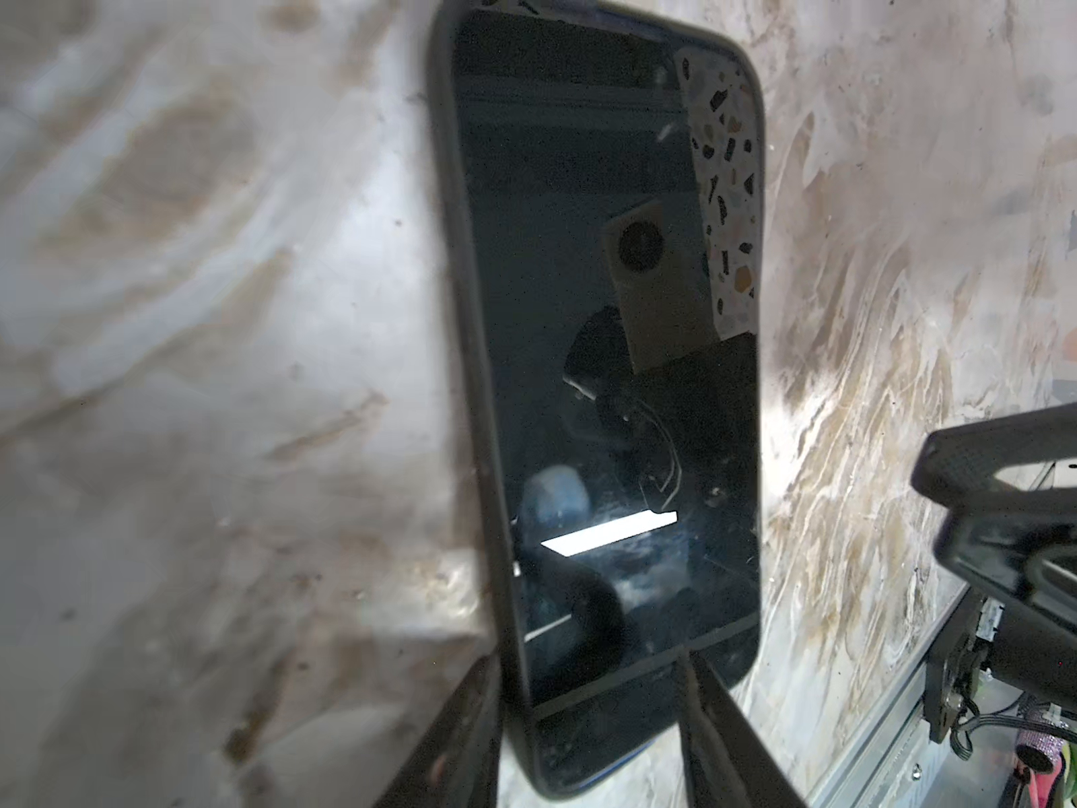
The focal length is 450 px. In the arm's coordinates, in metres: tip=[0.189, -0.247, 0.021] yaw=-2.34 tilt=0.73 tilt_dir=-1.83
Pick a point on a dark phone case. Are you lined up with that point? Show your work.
Dark phone case: pixel (501, 574)
Where the gripper would land if lowered vertically: (562, 667)
Gap right in the picture ≈ -0.012 m
Gap up in the picture ≈ 0.023 m
Picture right, in the arm's axes = (cos(yaw), sin(yaw)) = (cos(-2.34), sin(-2.34)) = (-0.696, -0.718)
Picture up, in the arm's axes = (-sin(yaw), cos(yaw)) = (0.718, -0.696)
Move = gap right · picture right + gap up · picture up = -0.012 · (-0.696, -0.718) + 0.023 · (0.718, -0.696) = (0.025, -0.007) m
New position = tip + move = (0.189, -0.247) + (0.025, -0.007) = (0.214, -0.254) m
Distance to move = √(0.025² + (-0.007)²) = 0.026 m
Lined up (within 0.02 m)? 0.026 ≥ 0.02, so no
